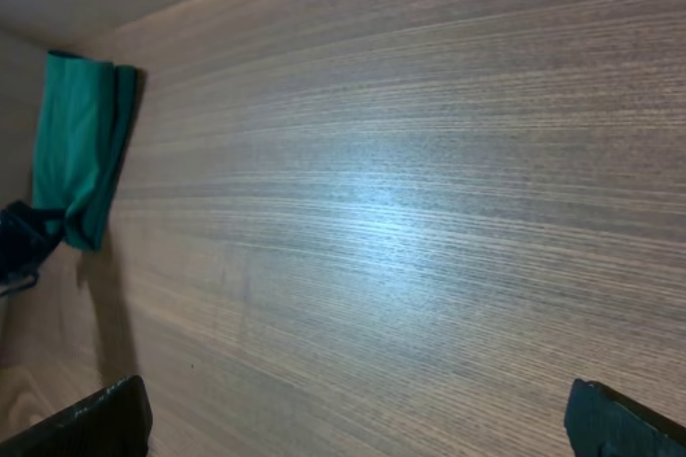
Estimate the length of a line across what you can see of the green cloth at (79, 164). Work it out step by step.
Physical size ≈ 23.9 cm
Endpoints: (69, 242), (93, 60)
Apparent size = √((93 - 69)² + (242 - 60)²) = 184 px
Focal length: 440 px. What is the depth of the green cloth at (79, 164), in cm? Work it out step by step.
Distance from the camera = focal length · physical size / apparent size = 440 · 23.9 / 184 = 57.2 cm
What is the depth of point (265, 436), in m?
0.361
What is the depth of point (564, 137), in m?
0.249
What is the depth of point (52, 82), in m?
0.597
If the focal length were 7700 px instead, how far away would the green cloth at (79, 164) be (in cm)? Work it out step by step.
Distance from the camera = focal length · physical size / apparent size = 7700 · 23.9 / 184 = 1000.2 cm
